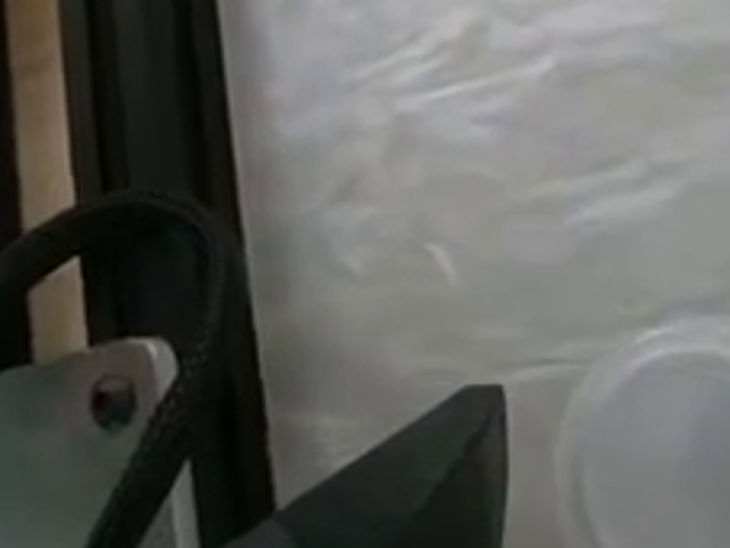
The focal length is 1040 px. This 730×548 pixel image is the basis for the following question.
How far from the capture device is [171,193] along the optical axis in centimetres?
18.9

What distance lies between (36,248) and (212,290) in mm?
34

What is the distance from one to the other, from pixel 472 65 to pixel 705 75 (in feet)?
0.136

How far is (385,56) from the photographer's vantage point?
7.42 inches

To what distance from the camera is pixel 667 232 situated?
6.25 inches

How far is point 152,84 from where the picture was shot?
0.649 ft

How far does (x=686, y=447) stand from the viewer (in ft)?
0.509

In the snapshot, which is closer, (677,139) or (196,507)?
(677,139)

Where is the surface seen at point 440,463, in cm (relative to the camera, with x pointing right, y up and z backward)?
(0.6, -1.5, -8.6)

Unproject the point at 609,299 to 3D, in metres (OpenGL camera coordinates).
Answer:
(0.039, -0.004, -0.163)

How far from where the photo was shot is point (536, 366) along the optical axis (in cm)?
17.0

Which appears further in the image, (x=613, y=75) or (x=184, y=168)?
(x=184, y=168)

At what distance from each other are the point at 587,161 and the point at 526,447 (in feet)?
0.157

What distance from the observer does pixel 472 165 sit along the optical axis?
0.584 ft

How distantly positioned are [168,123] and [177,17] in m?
0.021

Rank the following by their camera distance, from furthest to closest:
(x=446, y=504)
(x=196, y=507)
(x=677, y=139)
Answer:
(x=196, y=507), (x=677, y=139), (x=446, y=504)

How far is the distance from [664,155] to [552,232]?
2.3 centimetres

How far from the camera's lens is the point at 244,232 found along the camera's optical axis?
20.2 cm

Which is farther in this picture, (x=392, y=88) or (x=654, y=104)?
(x=392, y=88)

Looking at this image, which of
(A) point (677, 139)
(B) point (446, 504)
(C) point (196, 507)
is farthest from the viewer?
(C) point (196, 507)

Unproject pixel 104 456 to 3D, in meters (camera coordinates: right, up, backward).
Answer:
(-0.041, -0.030, -0.186)

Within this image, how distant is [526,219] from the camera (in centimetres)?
17.2

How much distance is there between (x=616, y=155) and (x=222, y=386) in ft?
0.257
